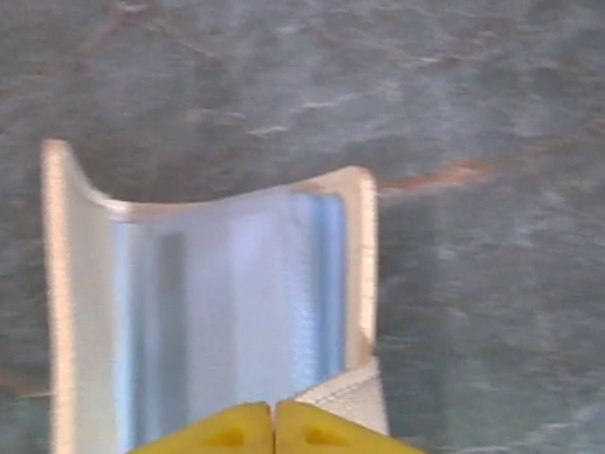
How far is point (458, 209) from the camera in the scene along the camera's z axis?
0.559 ft

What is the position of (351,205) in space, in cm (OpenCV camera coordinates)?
(1.3, -0.6, 17.8)

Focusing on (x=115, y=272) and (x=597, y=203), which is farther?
(x=115, y=272)

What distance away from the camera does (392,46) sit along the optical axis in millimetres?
183

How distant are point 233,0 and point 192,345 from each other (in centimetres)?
10.6

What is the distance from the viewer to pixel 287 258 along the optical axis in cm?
17.6

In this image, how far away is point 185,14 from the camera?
0.695 feet

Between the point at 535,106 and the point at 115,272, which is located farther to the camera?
the point at 115,272

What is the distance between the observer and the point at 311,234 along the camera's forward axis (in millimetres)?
176

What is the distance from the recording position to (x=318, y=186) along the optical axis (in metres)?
0.185

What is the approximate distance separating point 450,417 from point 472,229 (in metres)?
0.046

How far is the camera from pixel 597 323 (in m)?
0.155

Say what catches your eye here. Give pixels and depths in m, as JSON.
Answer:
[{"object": "card holder", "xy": [212, 296], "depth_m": 0.183}]

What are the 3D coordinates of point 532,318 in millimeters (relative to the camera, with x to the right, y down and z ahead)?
(54, 21, 161)

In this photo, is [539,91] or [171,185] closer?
[539,91]

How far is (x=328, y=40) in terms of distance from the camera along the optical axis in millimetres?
191

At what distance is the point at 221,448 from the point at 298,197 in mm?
111

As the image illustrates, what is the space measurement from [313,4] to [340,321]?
93mm
